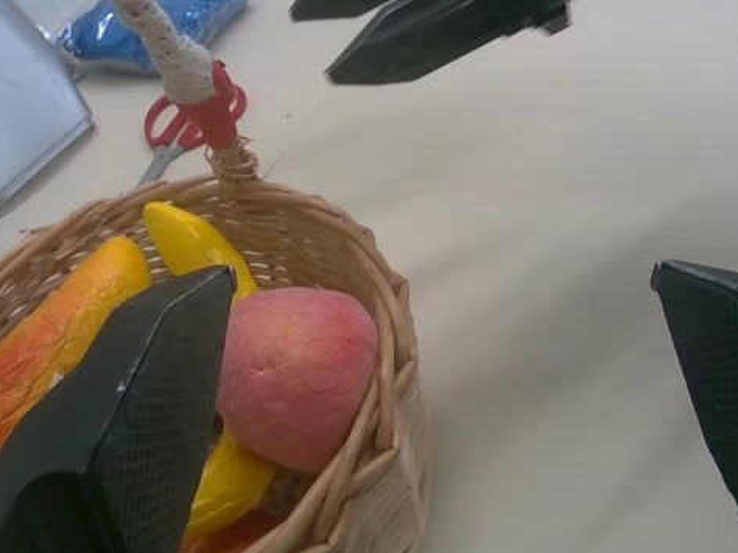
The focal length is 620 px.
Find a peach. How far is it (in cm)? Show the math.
Position in the image: (301, 352)
Opposite edges: (278, 464), (313, 288)
Span in the image = √((313 - 278)² + (464 - 288)²) = 179 px
Real span ≈ 6.1 cm
Distance = focal length · real span / span in the image = 620 · 6.1 / 179 = 21.1 cm
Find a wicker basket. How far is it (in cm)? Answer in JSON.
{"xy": [341, 549], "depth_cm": 17.3}
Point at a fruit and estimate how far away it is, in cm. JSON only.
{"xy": [30, 360], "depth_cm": 22.7}
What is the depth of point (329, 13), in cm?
25.8
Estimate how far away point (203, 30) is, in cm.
60.8
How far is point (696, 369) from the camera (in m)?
0.091
